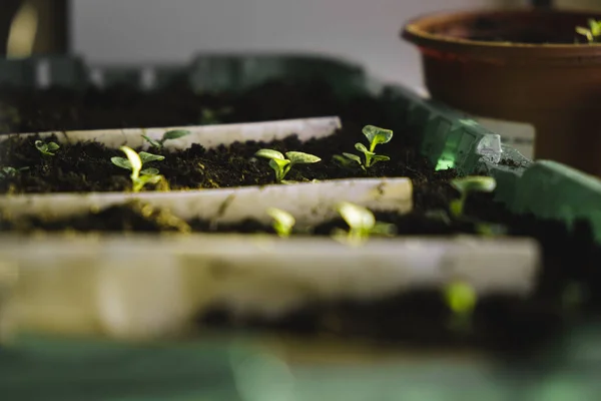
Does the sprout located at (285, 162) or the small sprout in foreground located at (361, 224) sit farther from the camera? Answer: The sprout.
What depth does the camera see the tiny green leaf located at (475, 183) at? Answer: 11.1 inches.
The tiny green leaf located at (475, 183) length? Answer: 0.5 inches.
